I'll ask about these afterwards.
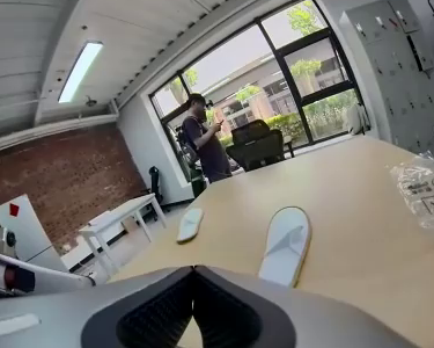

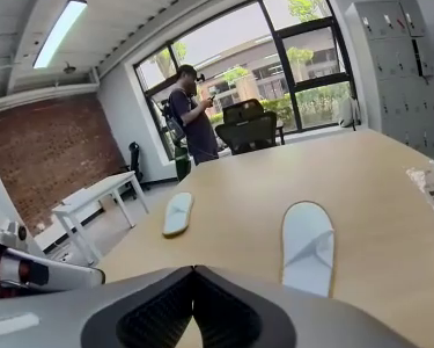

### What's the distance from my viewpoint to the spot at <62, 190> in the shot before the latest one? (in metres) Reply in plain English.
It's about 2.45 metres away.

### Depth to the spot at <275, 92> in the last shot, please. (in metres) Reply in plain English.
Approximately 2.56 metres.

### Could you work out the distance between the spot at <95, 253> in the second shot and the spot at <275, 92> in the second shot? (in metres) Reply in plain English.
The distance is about 3.07 metres.

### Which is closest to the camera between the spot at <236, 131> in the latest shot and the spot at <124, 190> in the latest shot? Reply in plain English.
The spot at <236, 131> in the latest shot is nearer.

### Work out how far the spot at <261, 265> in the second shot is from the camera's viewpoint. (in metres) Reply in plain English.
I'd estimate 0.29 metres.

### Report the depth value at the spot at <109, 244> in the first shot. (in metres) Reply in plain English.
2.85 metres, roughly.

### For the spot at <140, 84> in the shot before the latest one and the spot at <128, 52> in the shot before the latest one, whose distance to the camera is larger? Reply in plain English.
The spot at <140, 84> in the shot before the latest one is further.

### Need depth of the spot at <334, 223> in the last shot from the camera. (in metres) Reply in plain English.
It's roughly 0.32 metres from the lens.

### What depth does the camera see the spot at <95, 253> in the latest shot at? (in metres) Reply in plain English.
Looks like 1.18 metres.

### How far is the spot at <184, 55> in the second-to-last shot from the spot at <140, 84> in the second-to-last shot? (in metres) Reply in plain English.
approx 1.07 metres

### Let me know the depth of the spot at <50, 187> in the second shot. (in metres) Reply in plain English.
Depth: 2.21 metres.

